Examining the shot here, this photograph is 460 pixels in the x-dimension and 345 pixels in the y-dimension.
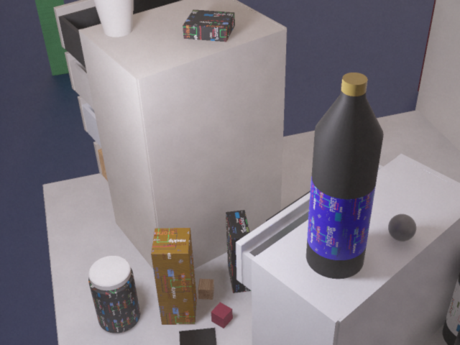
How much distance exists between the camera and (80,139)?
3036 millimetres

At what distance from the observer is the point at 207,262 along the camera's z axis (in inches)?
54.69

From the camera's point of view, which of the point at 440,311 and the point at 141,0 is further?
the point at 141,0

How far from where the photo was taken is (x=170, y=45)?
1.124 metres

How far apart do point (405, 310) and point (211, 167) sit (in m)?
0.461

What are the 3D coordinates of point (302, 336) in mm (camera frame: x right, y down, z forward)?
(110, 248, 927)

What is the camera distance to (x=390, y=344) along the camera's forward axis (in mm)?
1053

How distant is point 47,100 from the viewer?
332.9cm

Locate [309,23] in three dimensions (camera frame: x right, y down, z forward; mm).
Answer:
(518, -974, 4007)

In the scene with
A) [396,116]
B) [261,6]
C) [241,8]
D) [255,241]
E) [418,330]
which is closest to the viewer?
[255,241]

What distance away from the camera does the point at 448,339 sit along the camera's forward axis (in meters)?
1.194

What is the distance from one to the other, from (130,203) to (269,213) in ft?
1.071

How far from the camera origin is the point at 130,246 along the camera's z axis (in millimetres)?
1437

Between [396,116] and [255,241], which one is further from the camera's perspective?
[396,116]

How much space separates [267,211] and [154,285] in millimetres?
306

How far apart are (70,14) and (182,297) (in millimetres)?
641

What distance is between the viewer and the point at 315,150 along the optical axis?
0.801 meters

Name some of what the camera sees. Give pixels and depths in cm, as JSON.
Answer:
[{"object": "jar", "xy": [114, 294], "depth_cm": 116.5}]
